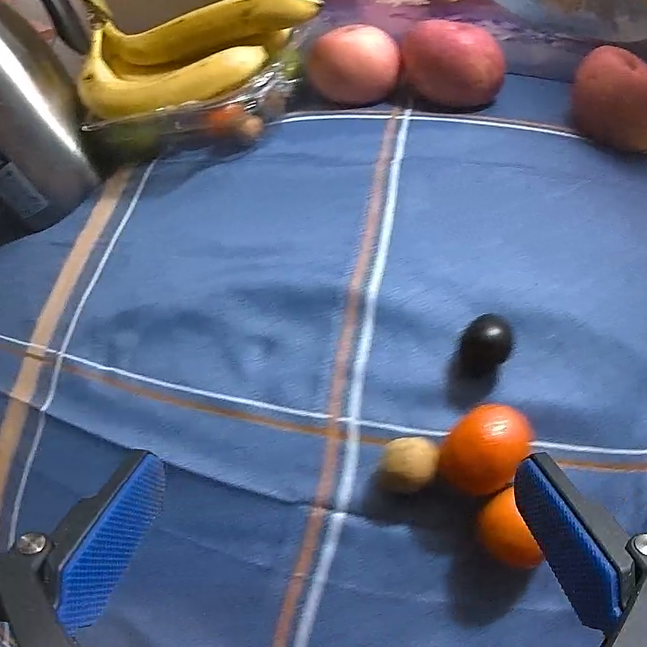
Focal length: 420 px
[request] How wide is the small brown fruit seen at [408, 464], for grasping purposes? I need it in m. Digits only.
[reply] 0.023
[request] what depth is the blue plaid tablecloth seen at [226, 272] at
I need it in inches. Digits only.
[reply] 9.5
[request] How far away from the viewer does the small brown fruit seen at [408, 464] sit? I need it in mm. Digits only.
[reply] 159
